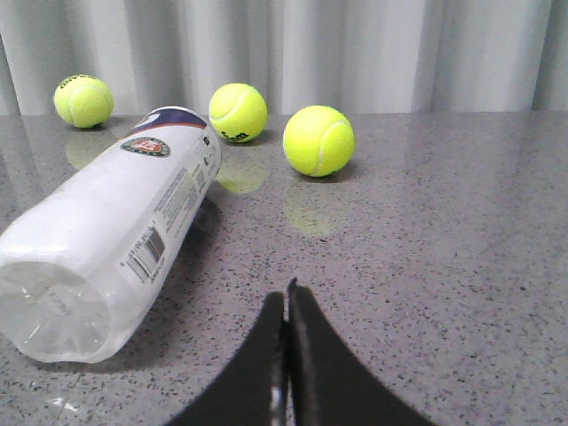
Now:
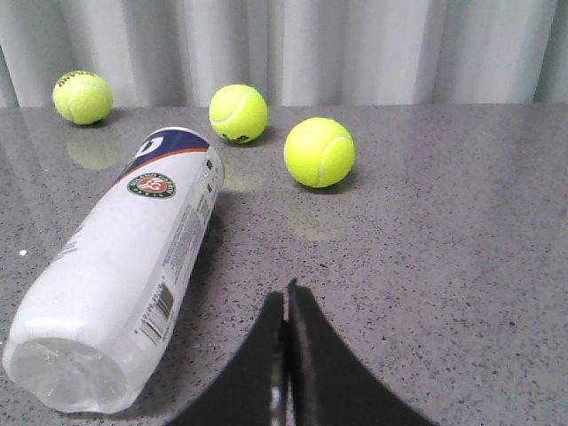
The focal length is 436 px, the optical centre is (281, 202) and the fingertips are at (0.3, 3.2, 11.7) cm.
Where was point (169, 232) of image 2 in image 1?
[162, 185]
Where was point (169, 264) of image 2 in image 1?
[160, 213]
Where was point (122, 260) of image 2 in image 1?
[112, 199]
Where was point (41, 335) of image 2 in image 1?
[19, 259]
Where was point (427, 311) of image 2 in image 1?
[433, 278]
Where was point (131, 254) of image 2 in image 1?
[121, 195]
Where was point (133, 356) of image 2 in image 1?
[118, 289]
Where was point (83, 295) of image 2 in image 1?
[68, 223]
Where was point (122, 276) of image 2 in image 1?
[111, 211]
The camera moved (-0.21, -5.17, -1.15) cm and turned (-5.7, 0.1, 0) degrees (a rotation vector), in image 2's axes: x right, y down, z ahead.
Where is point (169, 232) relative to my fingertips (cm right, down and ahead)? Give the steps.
Same point in image 1: (162, 185)
Lens distortion: small
Corrected for the turn = (162, 185) rotated by (5.7, -0.1, 0) degrees = (160, 141)
Disparity in y = 141 - 232 = -91 px
Pixels from centre = 141 - 202 = -61 px
Depth = (focal length × move down - pixels from centre × move ahead) / disparity = (436 × (-5.17) - (-61) × (-1.15)) / (-91) = (-2254.12 - 70.15) / (-91) = -2324.27 / (-91) = 25.5 cm
Right of the camera = (x - centre x) × depth / focal length = (169 - 281) × 25.5 / 436 = -6.6 cm
Down from the camera = (y - centre y) × depth / focal length = (232 - 202) × 25.5 / 436 = 1.8 cm
Offset = (right, down, depth) - fingertips = (-6.6, 1.8, 25.5) - (0.3, 3.2, 11.7) = (-6.9, -1.4, 13.8) cm
Between the fingers? no
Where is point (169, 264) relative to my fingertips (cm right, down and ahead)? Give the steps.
Same point in image 1: (160, 213)
Lens distortion: small
Corrected for the turn = (160, 213) rotated by (5.7, -0.1, 0) degrees = (159, 170)
Disparity in y = 170 - 264 = -94 px
Pixels from centre = 170 - 202 = -32 px
Depth = (focal length × move down - pixels from centre × move ahead) / disparity = (436 × (-5.17) - (-32) × (-1.15)) / (-94) = (-2254.12 - 36.8) / (-94) = -2290.92 / (-94) = 24.4 cm
Right of the camera = (x - centre x) × depth / focal length = (169 - 281) × 24.4 / 436 = -6.3 cm
Down from the camera = (y - centre y) × depth / focal length = (264 - 202) × 24.4 / 436 = 3.5 cm
Offset = (right, down, depth) - fingertips = (-6.3, 3.5, 24.4) - (0.3, 3.2, 11.7) = (-6.6, 0.3, 12.7) cm
Between the fingers? no
